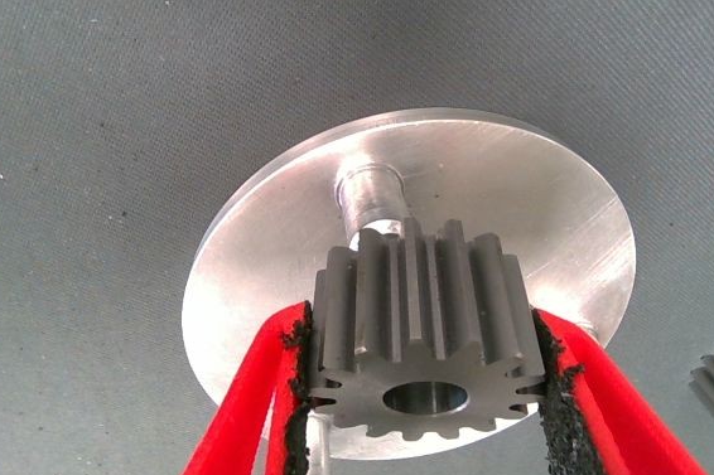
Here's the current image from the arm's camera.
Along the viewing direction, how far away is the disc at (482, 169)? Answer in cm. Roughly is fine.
12 cm
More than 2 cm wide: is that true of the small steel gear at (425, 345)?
yes
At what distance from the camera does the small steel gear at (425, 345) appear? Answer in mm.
74 mm
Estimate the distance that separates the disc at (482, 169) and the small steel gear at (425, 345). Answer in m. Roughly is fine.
0.06 m
